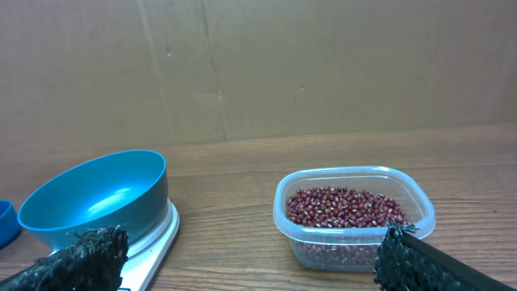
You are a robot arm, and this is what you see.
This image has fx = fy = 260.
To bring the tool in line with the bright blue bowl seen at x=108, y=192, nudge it left.
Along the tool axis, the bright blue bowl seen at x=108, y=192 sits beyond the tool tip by 25.8 cm.
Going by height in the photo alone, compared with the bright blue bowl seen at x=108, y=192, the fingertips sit lower.
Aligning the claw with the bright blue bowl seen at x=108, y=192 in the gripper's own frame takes 22.8 cm to the left and 16.2 cm down.
